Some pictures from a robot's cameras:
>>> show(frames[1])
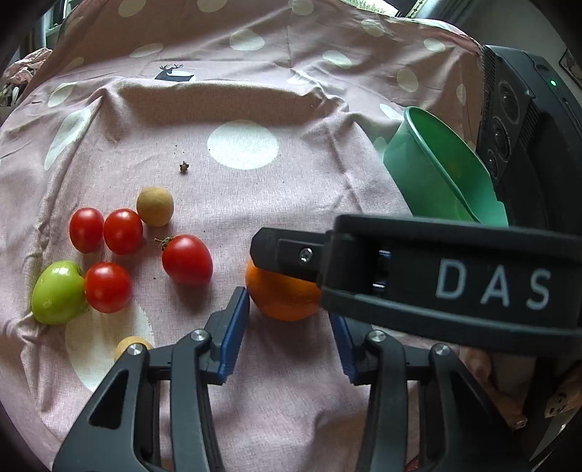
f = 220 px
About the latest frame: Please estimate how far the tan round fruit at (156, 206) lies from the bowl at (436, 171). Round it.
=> roughly 20cm
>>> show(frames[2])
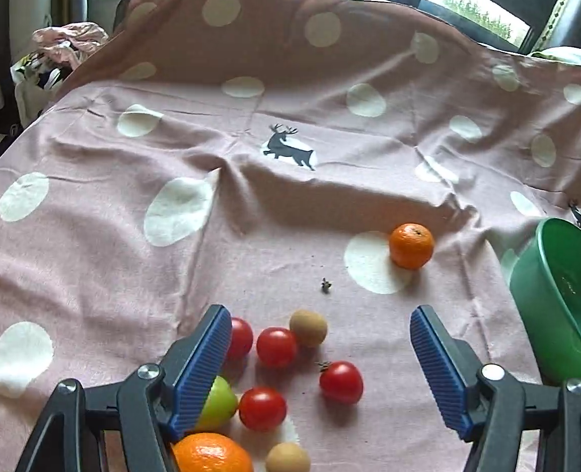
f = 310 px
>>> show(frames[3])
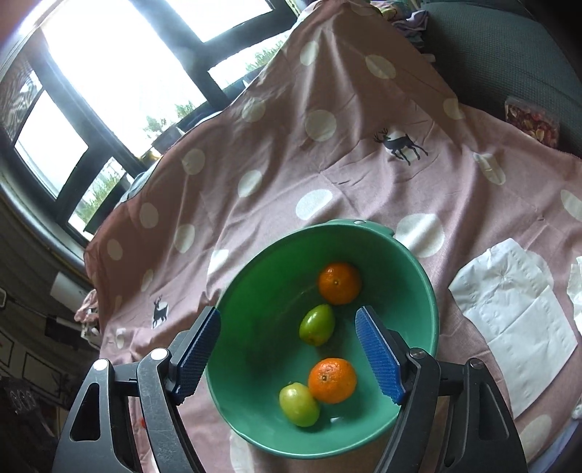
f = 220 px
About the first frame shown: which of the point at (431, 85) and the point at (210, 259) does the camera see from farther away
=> the point at (431, 85)
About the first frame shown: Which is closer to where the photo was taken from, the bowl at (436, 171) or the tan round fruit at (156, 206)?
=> the tan round fruit
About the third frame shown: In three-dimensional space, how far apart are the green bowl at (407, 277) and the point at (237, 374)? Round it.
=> roughly 19cm
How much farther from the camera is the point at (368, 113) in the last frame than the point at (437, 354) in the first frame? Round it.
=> 29cm
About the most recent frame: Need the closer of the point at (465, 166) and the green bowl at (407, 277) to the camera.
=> the green bowl at (407, 277)
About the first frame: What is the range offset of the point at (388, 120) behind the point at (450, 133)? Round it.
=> roughly 5cm
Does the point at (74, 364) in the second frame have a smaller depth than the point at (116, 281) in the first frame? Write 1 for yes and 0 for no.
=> 0
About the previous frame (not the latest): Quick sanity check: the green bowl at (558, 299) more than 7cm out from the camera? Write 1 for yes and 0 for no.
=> 1
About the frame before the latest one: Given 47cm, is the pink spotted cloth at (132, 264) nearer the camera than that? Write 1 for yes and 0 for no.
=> 1
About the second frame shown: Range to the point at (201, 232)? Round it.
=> roughly 22cm
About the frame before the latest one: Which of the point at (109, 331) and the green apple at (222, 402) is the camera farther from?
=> the point at (109, 331)
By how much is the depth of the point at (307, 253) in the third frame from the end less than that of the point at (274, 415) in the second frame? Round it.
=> 8cm
